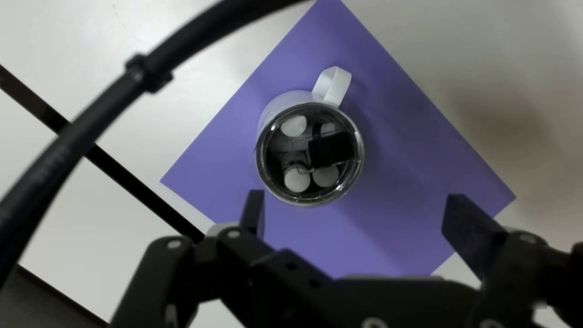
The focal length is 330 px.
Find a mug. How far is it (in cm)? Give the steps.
Position in the image: (298, 105)
Edge pixels: (255, 148), (358, 130)
Size in pixels = sqrt((358 - 255)**2 + (148 - 130)**2) = 105 px
Real size ~ 7.8 cm
Distance = focal length * real size / size in pixels = 330 * 7.8 / 105 = 24.5 cm
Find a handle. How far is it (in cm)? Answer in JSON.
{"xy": [333, 83], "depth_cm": 25.9}
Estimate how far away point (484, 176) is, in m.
0.386
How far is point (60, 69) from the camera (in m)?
0.315
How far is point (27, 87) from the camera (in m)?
0.321
